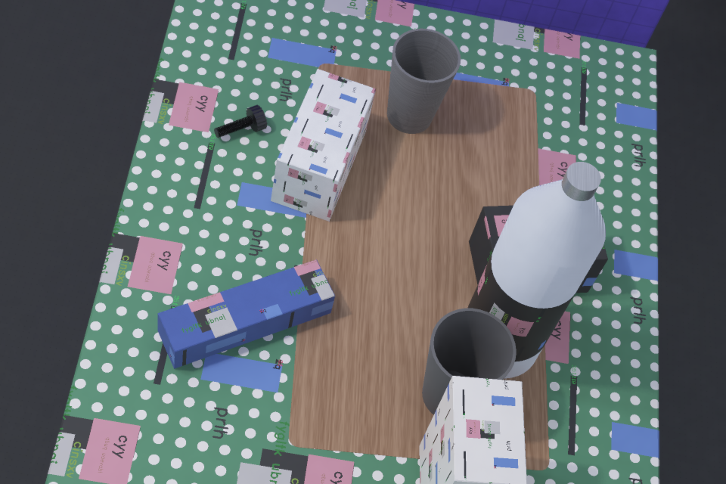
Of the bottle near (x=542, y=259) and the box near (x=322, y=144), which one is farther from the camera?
box
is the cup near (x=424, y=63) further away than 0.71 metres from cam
yes
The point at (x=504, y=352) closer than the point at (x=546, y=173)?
yes
